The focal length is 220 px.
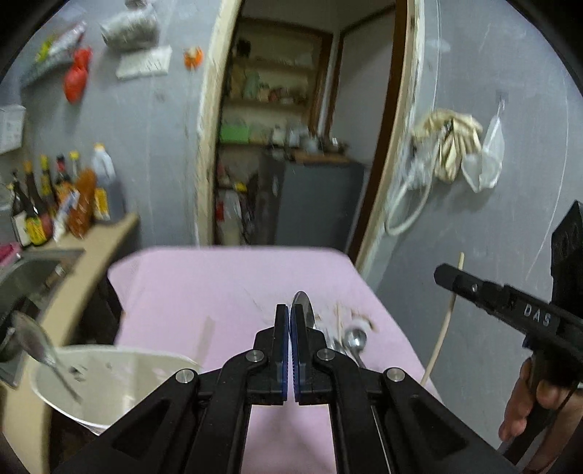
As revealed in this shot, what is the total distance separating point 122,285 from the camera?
39.3 centimetres

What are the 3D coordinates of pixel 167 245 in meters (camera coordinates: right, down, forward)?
(-0.432, -0.031, 0.724)

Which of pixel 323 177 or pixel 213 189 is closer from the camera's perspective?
pixel 213 189

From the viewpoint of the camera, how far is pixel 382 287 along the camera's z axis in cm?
107.9

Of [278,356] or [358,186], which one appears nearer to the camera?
[278,356]

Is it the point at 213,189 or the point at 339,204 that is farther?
the point at 339,204

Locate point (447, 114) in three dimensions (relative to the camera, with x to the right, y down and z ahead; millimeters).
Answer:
(556, -488, 518)

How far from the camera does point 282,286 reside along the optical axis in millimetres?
451

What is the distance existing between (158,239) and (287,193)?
670 millimetres

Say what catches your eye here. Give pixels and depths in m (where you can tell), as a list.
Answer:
- pale bowl (120,379): 0.142 m
- metal spoon (303,305)
- pink floral tablecloth (204,291): 0.389 m
- wooden chopstick (445,321)

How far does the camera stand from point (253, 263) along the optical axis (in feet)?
1.565

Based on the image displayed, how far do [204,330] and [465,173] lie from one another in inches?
31.65

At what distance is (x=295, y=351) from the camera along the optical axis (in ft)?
0.282

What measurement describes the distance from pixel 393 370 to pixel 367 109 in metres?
1.488

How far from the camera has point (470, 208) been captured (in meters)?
0.572

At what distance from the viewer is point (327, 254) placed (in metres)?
0.562

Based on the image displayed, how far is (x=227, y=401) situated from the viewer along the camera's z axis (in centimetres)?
5.4

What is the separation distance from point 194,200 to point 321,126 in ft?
4.955
